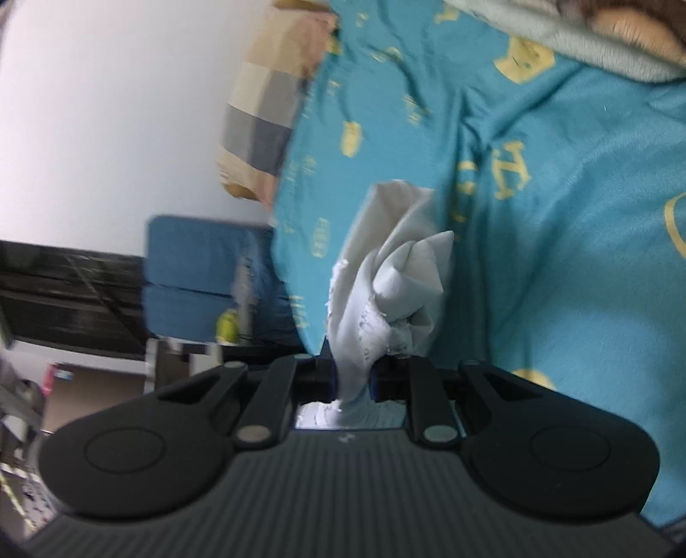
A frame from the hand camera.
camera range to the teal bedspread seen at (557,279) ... 19 cm
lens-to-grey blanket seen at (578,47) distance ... 14 cm
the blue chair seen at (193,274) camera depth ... 146 cm
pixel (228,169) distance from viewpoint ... 115 cm
